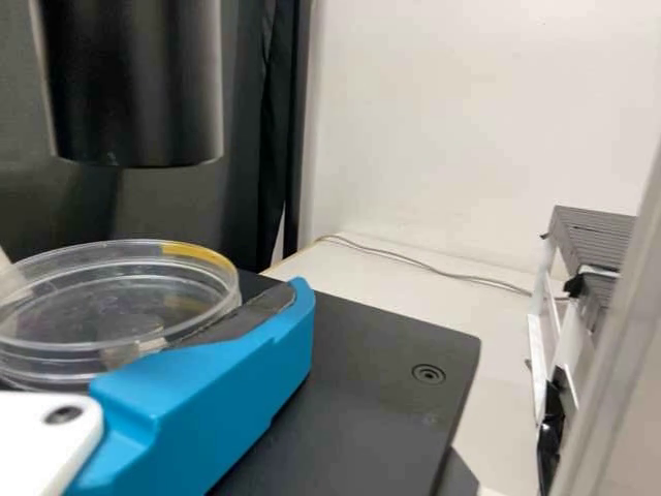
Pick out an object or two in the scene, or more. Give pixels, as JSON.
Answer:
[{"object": "black stage", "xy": [398, 352]}, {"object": "clear petri dish", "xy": [115, 280]}]

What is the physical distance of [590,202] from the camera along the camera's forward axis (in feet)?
2.110
